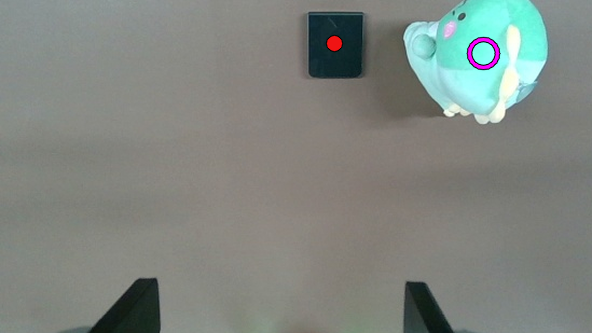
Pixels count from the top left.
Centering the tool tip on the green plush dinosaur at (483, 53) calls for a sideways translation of 7 in right.
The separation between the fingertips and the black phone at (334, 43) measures 17 in.
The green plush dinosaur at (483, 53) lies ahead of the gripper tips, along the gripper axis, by 9 in.
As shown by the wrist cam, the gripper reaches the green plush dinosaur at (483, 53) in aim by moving up.
